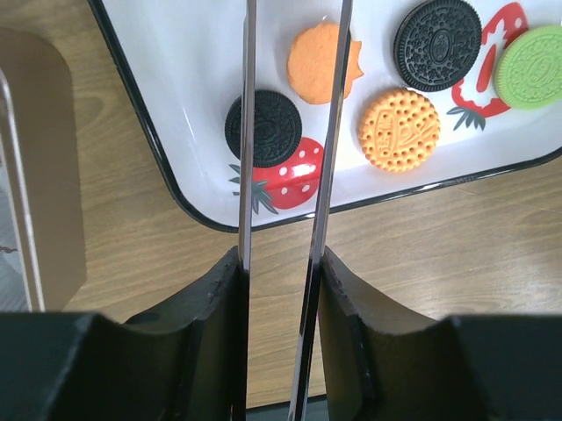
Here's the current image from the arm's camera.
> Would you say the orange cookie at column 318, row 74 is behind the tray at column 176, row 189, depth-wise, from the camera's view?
no
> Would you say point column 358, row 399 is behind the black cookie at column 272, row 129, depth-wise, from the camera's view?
no
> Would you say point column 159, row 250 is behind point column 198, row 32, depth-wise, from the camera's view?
yes
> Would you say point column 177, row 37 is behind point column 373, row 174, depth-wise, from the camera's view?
no
